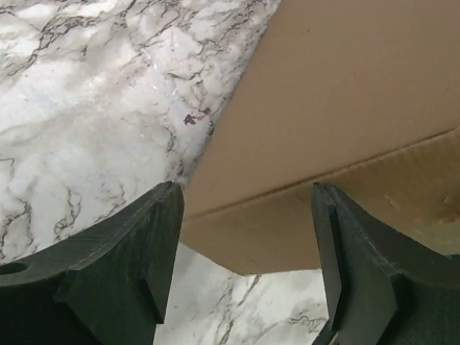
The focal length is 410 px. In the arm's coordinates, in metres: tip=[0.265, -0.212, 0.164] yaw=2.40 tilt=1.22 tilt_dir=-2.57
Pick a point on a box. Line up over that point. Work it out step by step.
Box: at (395, 84)
Going straight down, the gripper lands at: (125, 220)
Gap right in the image ~ 0.039 m
Gap up in the image ~ 0.039 m
Image right, in the arm's axes = (cos(yaw), sin(yaw)) = (cos(2.40), sin(2.40)) = (-0.737, 0.675)
Image up, in the arm's axes = (-sin(yaw), cos(yaw)) = (-0.675, -0.737)
Move = gap right * image right + gap up * image up = 0.039 * (-0.737, 0.675) + 0.039 * (-0.675, -0.737) = (-0.055, -0.002) m
Target = tip + move = (0.265, -0.212) + (-0.055, -0.002) = (0.210, -0.214) m
Length of the move = sqrt((-0.055)**2 + (-0.002)**2) = 0.055 m
Lined up before the move (within 0.02 m)? 0.055 >= 0.02, so no
